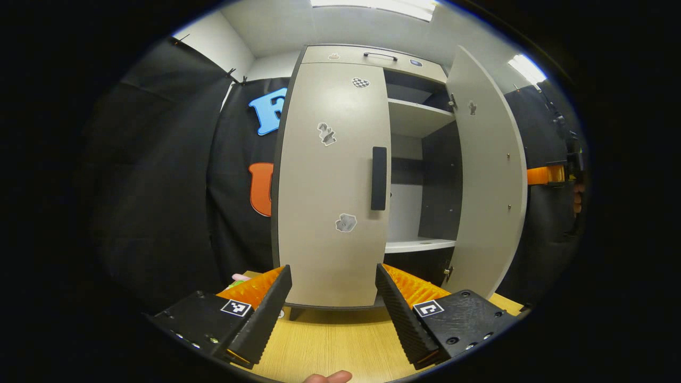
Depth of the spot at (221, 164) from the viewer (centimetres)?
66.8 cm

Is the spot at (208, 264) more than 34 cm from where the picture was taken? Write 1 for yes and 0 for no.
1

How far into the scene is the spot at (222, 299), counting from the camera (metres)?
0.061 m

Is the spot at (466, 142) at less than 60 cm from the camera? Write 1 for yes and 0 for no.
1

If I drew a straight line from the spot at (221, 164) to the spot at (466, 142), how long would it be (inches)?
38.1 in

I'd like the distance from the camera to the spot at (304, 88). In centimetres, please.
32.9 cm

